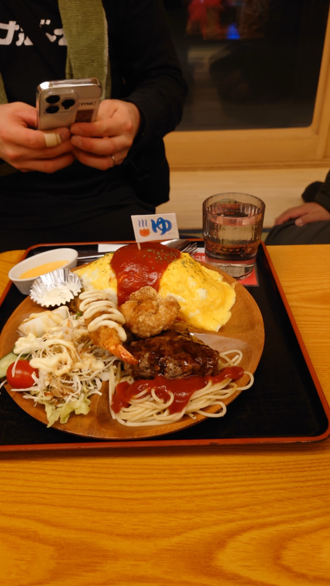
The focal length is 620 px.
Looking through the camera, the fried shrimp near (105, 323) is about 61.1 centimetres away.
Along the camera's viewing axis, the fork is 81.1 centimetres out.
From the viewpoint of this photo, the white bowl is 76.8 centimetres away.
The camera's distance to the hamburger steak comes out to 58.3 centimetres.
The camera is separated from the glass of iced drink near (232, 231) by 73.2 centimetres.
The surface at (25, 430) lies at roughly 56.4 centimetres from the camera.
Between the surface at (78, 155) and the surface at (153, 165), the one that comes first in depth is the surface at (78, 155).
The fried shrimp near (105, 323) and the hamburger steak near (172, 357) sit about 7.8 centimetres from each other.
